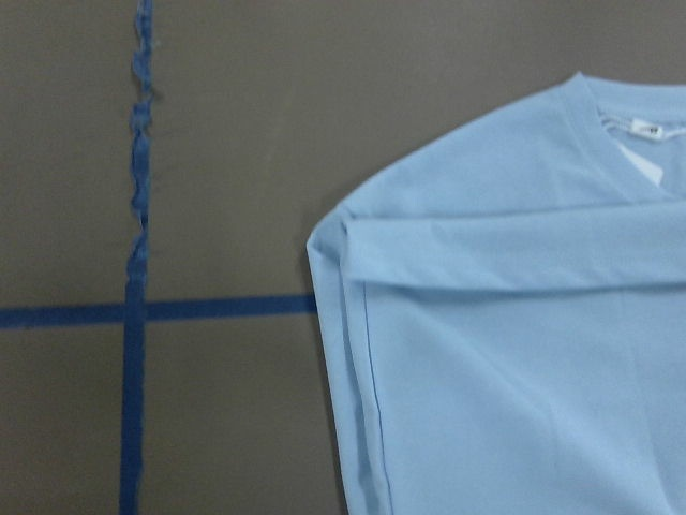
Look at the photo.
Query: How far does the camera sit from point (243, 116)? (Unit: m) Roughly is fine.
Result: About 0.27 m
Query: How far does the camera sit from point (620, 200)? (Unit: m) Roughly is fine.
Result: About 0.27 m
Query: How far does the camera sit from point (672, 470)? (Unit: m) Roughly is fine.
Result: About 0.25 m
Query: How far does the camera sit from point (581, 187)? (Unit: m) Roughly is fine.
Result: About 0.27 m
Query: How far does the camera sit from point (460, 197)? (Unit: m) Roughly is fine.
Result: About 0.27 m
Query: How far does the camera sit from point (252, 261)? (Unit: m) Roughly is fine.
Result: About 0.25 m
